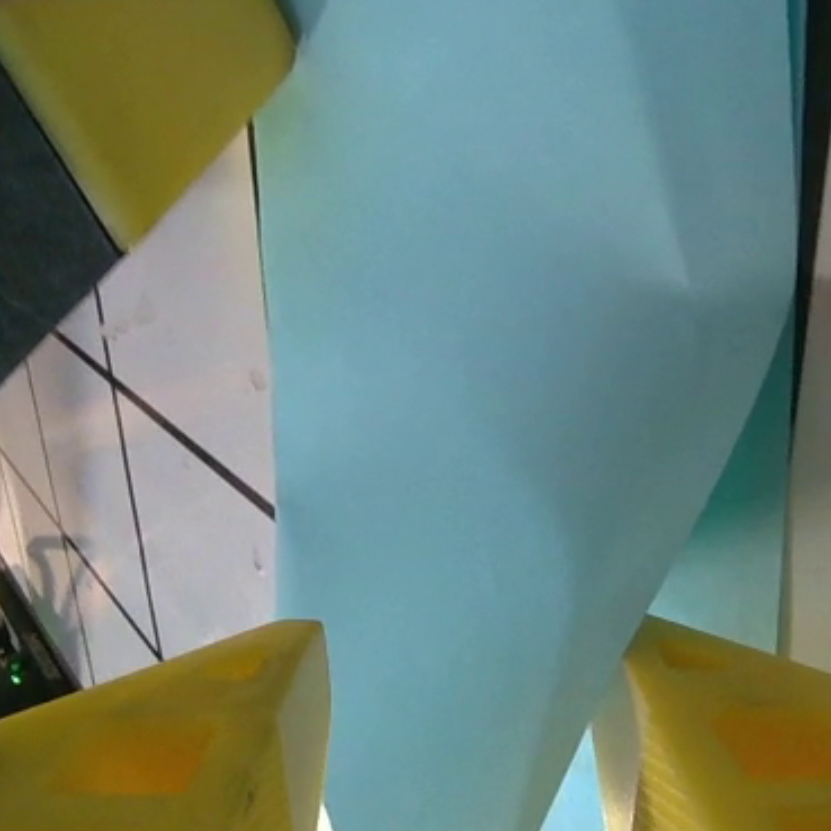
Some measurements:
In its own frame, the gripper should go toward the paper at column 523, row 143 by 0.8 cm right and 4.7 cm up.
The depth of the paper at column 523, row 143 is 10.1 cm.
